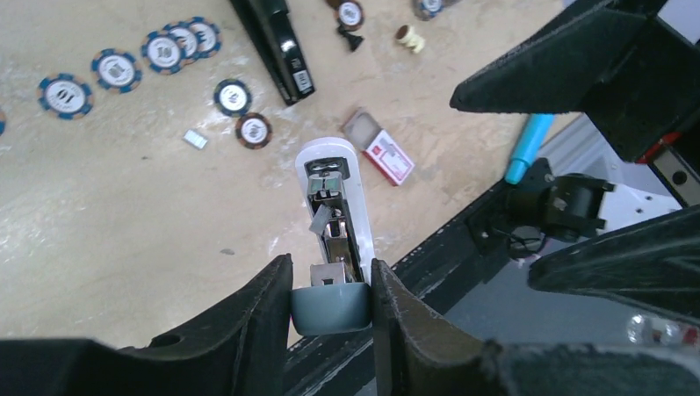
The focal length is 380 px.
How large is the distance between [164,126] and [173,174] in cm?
4.8

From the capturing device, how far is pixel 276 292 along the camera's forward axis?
0.11 metres

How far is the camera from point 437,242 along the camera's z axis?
54.0 cm

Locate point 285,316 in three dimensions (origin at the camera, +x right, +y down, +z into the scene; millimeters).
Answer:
(-15, 27, 86)

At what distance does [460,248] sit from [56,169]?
0.49 m

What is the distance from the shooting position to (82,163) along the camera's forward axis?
0.34m

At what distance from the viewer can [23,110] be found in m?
0.32

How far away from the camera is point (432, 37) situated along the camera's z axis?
514 millimetres

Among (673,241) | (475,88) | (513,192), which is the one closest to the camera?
(673,241)

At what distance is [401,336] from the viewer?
2.98 inches

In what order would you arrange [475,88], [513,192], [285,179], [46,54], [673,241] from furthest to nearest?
[513,192]
[285,179]
[46,54]
[475,88]
[673,241]

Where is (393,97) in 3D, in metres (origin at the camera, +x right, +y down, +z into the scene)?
(0.056, -0.131, 0.493)

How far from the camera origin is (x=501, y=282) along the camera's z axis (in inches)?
23.74

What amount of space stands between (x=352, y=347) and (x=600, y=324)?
0.88 metres

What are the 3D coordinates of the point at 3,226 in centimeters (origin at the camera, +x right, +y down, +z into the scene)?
(-29.6, 2.4, 32.0)

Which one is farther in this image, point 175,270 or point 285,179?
point 285,179

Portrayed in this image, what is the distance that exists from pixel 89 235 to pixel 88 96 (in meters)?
0.13

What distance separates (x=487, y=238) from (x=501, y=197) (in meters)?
0.07

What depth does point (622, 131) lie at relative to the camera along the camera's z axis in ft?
0.57

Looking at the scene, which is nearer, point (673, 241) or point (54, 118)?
point (673, 241)

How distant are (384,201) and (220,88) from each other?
0.24m

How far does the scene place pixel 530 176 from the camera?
0.60 metres

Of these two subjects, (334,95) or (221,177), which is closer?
(221,177)
